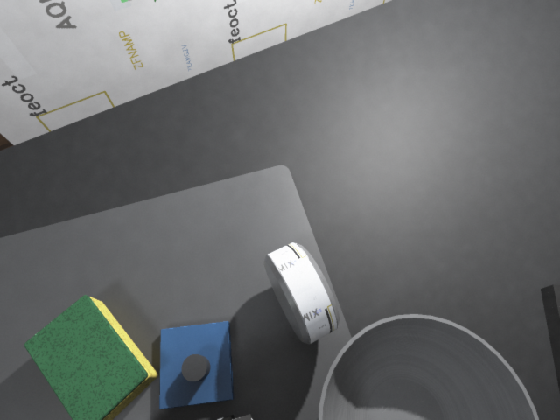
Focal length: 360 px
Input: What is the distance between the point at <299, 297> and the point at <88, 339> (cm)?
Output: 18.9 cm.
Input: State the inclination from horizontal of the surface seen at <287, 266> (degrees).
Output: 23 deg.
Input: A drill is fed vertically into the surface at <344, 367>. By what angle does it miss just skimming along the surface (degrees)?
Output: 27 deg.
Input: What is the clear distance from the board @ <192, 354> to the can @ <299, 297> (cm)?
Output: 5.1 cm.
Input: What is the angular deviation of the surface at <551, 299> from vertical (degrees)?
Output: 2 deg.
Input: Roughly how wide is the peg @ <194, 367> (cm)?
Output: 2.2 cm.
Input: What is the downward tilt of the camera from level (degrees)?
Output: 65 deg.
